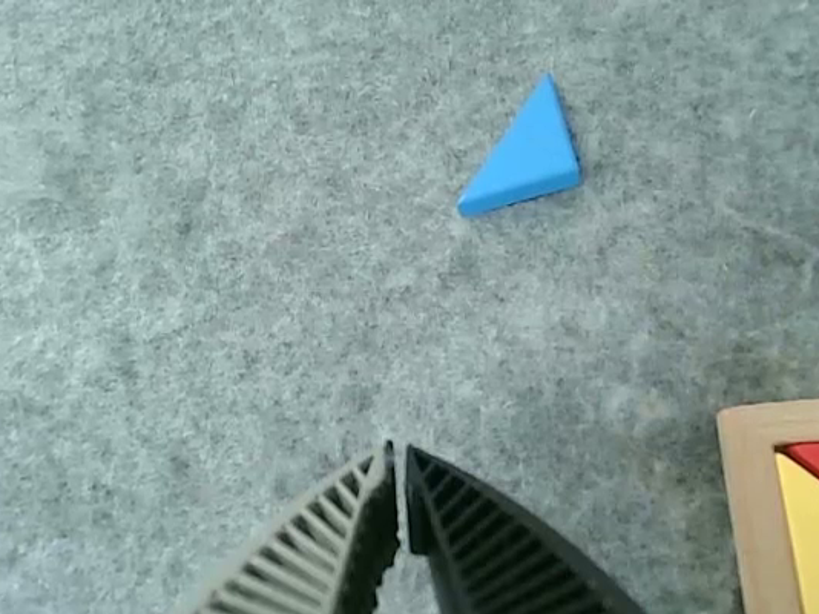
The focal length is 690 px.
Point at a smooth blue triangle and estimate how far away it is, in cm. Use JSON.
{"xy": [522, 154], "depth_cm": 18.5}
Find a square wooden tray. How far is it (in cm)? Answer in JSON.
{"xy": [747, 570], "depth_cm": 15.0}
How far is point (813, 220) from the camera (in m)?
0.167
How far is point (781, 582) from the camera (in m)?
0.147
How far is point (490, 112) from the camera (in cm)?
19.2
